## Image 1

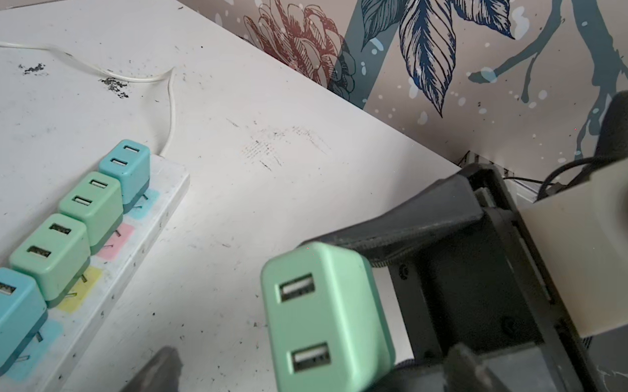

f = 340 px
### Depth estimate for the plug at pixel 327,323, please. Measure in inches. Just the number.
3.8

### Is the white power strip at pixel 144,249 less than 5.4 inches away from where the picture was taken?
No.

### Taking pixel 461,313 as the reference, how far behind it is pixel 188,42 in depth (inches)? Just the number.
16.3

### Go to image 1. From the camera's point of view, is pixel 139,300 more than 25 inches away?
No.

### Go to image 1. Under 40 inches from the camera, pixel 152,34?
Yes.

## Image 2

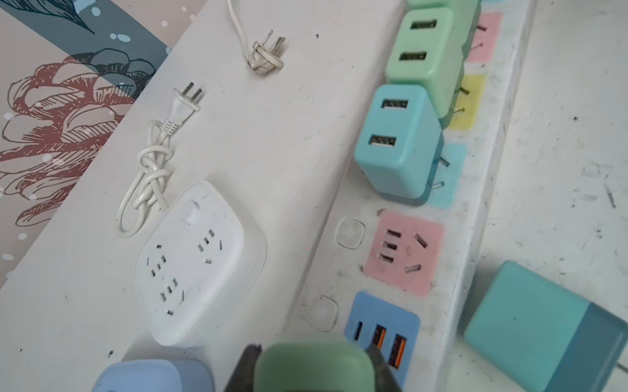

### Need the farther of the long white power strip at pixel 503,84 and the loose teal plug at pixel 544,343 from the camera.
long white power strip

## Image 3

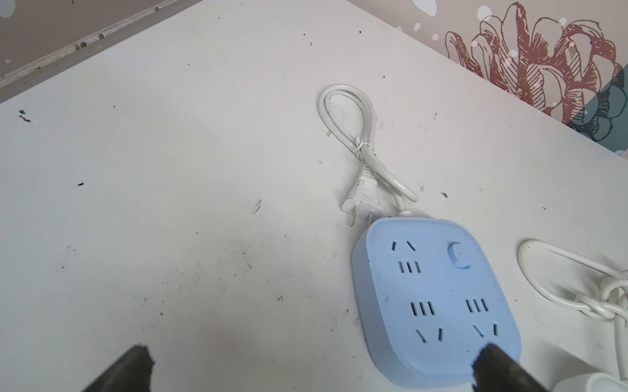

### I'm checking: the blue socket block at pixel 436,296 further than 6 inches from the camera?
Yes.

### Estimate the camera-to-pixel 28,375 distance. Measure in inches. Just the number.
6.3

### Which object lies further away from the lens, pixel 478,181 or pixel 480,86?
pixel 480,86

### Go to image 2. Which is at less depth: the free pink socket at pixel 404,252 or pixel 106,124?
free pink socket at pixel 404,252

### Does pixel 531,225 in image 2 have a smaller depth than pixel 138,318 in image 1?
Yes.

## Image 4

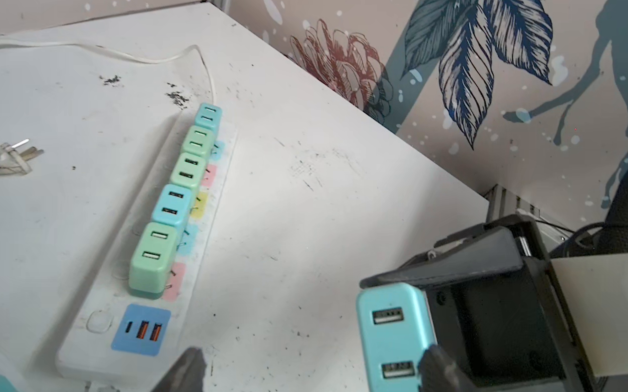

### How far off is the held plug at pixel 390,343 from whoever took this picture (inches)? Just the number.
5.4

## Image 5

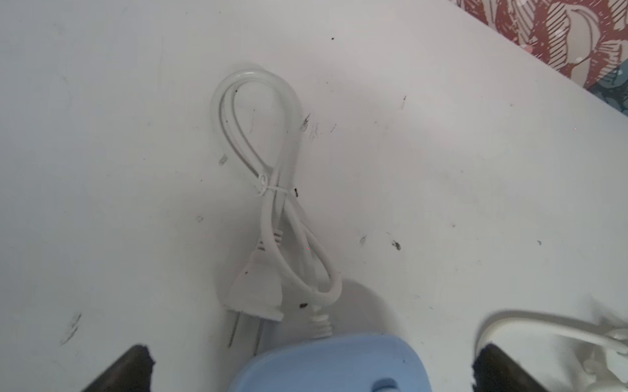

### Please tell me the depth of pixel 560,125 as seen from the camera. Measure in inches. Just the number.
12.4

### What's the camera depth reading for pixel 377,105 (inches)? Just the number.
10.1

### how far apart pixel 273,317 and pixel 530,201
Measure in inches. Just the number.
8.8

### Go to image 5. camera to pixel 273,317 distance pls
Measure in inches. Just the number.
6.8

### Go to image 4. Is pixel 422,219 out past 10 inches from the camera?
Yes.

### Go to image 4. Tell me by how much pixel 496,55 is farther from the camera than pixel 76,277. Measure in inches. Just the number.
9.6

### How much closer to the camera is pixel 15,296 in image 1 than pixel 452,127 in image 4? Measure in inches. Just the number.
18.0

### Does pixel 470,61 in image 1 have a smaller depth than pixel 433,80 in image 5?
No.

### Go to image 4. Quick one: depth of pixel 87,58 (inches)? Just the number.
18.7

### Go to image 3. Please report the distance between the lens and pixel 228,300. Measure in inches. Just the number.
8.1

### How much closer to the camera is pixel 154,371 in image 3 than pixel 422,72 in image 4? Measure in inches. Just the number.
17.5

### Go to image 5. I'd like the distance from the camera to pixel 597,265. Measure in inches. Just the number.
10.6

